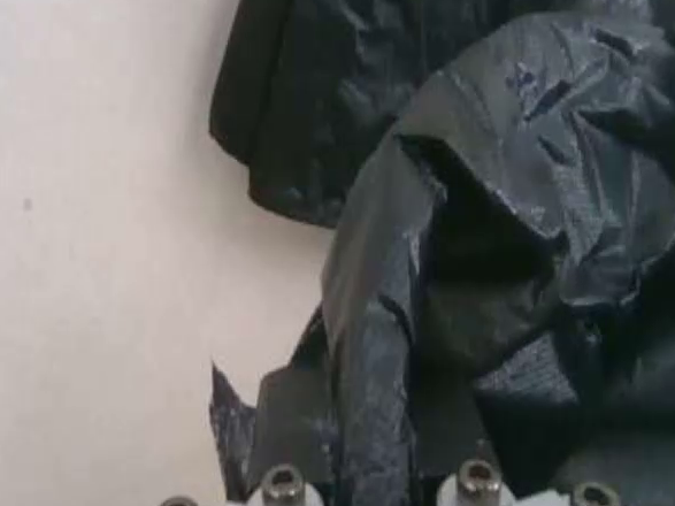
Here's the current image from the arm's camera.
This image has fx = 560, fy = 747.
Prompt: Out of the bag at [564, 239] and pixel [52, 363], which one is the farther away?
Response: pixel [52, 363]

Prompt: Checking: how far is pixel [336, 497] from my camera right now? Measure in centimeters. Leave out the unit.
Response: 10.0

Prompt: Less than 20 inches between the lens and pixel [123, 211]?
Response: Yes

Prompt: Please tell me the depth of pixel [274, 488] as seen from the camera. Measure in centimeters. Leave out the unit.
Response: 9.5

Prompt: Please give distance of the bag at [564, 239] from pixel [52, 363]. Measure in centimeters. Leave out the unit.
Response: 41.2

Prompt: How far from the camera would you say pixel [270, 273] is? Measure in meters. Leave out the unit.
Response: 0.440

